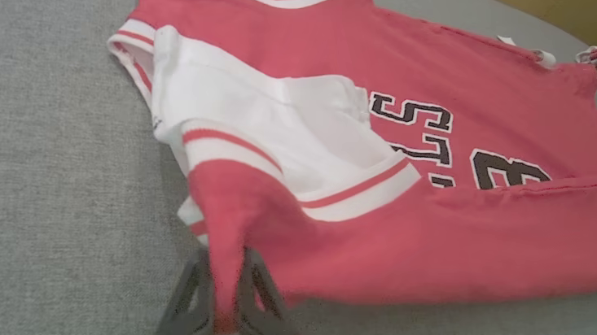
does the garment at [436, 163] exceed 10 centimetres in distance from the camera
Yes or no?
yes

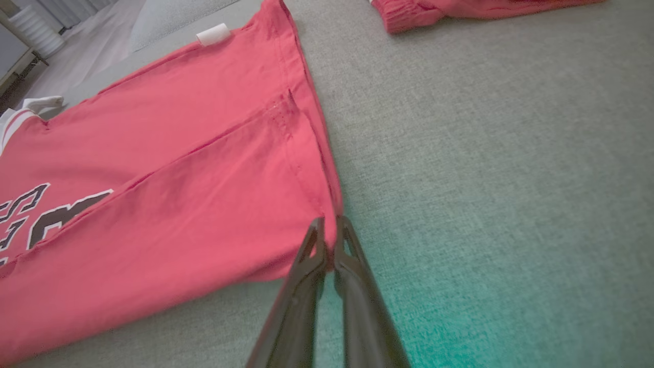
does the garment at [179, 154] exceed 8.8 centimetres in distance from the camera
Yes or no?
yes

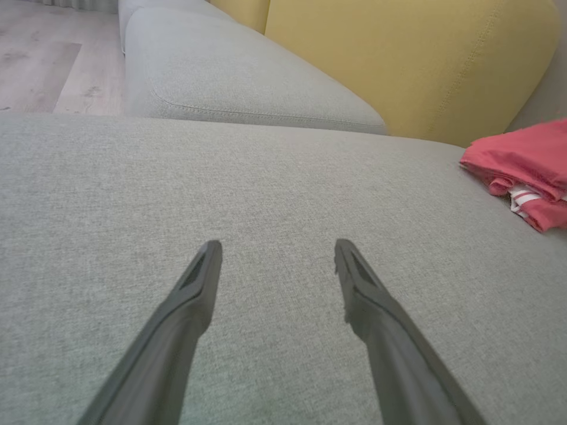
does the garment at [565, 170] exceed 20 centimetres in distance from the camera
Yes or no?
yes

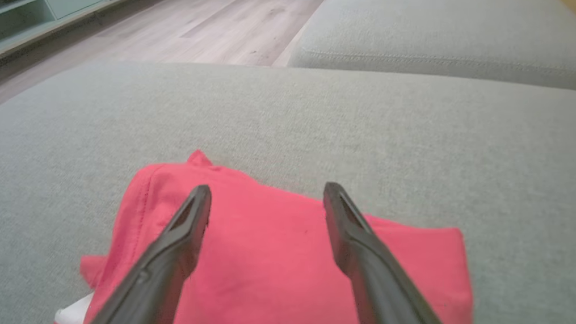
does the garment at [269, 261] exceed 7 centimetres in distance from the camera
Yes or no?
yes

